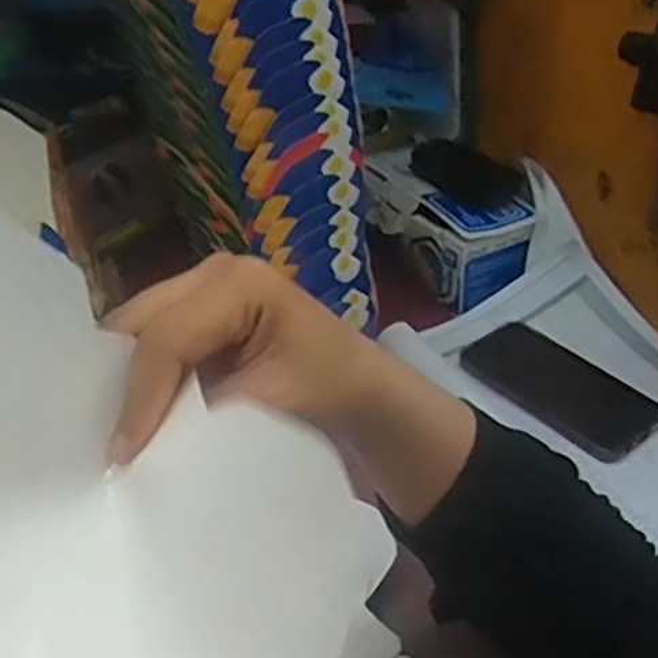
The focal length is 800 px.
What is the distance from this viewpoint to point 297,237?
0.538 m

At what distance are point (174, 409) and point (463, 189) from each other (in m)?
0.525

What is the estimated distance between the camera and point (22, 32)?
0.758m

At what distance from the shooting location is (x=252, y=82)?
1.503ft

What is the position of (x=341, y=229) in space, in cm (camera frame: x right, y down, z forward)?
(0.9, -7.0, 56.8)

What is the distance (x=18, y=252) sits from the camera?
265 millimetres

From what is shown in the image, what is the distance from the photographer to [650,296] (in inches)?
27.19

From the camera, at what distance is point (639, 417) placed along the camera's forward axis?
0.619 metres

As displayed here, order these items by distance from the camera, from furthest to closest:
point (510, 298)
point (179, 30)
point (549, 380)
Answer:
point (510, 298) > point (549, 380) > point (179, 30)

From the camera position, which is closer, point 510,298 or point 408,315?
point 510,298

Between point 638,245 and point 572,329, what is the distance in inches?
3.51

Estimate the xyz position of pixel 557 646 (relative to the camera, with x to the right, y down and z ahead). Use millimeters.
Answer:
(137, 191, 468)

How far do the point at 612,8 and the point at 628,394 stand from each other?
298mm

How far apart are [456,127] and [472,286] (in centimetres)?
19.5

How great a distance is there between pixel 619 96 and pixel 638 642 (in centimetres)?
42.0

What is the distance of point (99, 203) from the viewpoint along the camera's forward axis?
30.76 inches

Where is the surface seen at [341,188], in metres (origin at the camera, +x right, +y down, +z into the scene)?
(0.008, -0.094, 0.543)

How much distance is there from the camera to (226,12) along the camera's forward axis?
17.02 inches

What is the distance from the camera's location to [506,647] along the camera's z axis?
472 millimetres

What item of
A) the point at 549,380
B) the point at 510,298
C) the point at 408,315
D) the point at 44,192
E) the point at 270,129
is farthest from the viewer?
the point at 408,315

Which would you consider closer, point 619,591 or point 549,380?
point 619,591

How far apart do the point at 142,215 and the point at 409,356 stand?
311 mm

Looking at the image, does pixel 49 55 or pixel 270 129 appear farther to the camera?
pixel 49 55
